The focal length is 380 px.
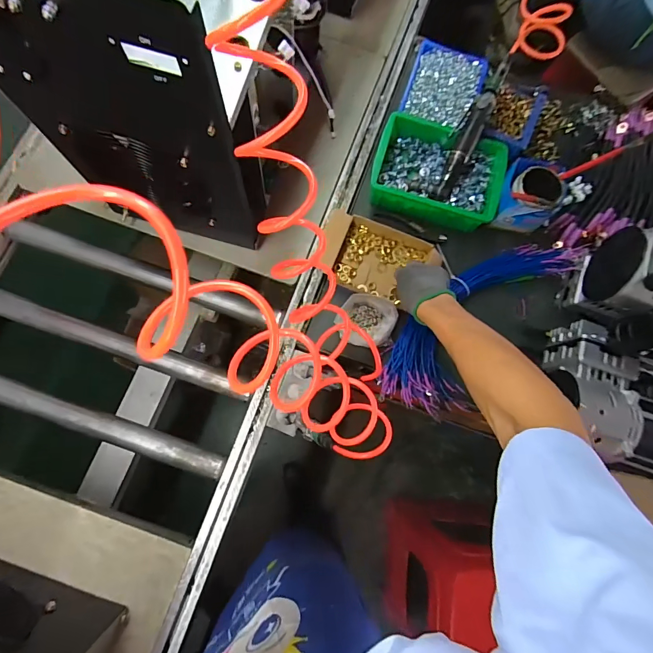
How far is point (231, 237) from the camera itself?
0.696 metres

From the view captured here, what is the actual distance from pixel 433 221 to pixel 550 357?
13.14 inches

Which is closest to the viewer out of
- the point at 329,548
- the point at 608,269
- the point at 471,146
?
the point at 608,269

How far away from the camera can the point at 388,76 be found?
87.4cm

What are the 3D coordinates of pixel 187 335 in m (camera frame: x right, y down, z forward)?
(-0.351, 0.024, 0.950)

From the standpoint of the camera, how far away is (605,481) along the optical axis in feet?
0.858

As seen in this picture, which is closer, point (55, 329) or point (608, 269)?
point (608, 269)

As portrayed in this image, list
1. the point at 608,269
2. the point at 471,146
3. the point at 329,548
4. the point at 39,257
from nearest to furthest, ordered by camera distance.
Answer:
1. the point at 608,269
2. the point at 471,146
3. the point at 329,548
4. the point at 39,257

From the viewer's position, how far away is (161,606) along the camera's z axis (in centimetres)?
61.5

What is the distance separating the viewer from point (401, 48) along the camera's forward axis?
89.1 cm

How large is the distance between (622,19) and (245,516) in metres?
1.911

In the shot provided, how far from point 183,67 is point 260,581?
731 millimetres

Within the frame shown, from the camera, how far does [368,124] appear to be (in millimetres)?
840

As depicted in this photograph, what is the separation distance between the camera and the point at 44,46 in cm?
38.7

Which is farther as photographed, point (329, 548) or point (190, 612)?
point (329, 548)

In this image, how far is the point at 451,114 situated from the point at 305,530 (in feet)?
4.258

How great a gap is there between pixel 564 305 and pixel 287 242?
543 millimetres

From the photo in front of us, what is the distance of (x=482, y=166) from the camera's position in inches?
30.17

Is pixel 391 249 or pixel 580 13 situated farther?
pixel 580 13

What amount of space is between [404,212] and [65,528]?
2.704 ft

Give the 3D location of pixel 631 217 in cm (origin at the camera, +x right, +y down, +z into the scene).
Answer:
(60.9, -21.7, 74.9)

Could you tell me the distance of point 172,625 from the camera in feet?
1.994

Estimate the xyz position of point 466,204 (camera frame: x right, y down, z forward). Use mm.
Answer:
(279, -243, 747)
